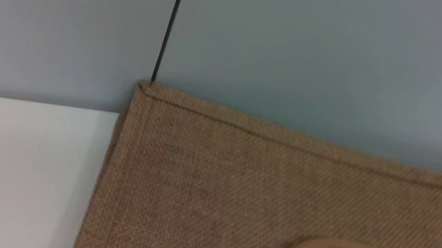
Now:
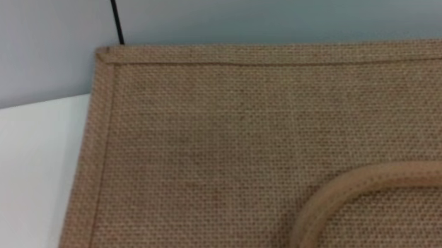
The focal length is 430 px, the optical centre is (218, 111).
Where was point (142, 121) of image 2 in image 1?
[165, 150]
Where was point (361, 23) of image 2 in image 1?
[342, 130]
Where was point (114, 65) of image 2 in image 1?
[152, 98]
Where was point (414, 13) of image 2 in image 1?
[381, 136]
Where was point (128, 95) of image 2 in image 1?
[158, 126]
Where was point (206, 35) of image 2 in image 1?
[228, 99]
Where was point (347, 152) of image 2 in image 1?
[316, 224]
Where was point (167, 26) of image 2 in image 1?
[203, 83]
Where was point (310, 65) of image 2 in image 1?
[300, 149]
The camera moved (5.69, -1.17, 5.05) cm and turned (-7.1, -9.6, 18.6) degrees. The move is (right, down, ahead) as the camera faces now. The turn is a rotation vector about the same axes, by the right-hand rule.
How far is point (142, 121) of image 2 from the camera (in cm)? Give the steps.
Same point in image 1: (165, 150)
Lens distortion: small
Without the rotation = (165, 150) rotated by (7.1, 9.6, -18.6) degrees = (243, 100)
Parallax in x = 243 - 142 = 101 px
Pixels from centre = 243 - 218 = 25 px
Depth = (focal length * move right - pixels from centre * move ahead) / parallax = (430 * 5.69 - 25 * 5.05) / 101 = (2446.7 - 126.25) / 101 = 2320.45 / 101 = 23.0 cm
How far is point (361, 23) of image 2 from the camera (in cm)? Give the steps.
Same point in image 1: (342, 130)
Lens distortion: small
Without the rotation = (342, 130) rotated by (7.1, 9.6, -18.6) degrees = (416, 21)
Parallax in x = 416 - 361 = 55 px
Pixels from centre = 416 - 218 = 198 px
Depth = (focal length * move right - pixels from centre * move ahead) / parallax = (430 * 5.69 - 198 * 5.05) / 55 = (2446.7 - 999.9) / 55 = 1446.8 / 55 = 26.3 cm
